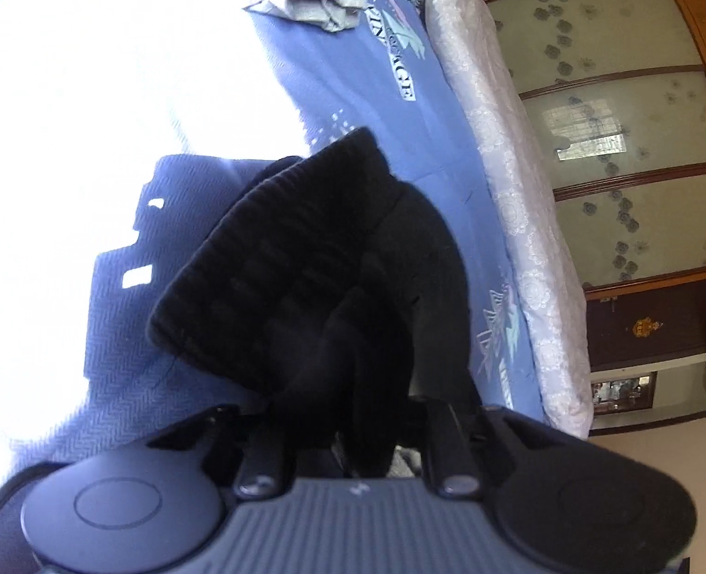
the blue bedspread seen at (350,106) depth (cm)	25.5
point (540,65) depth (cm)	136.3
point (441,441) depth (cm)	7.2
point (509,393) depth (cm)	53.5
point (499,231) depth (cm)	64.0
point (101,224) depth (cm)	9.8
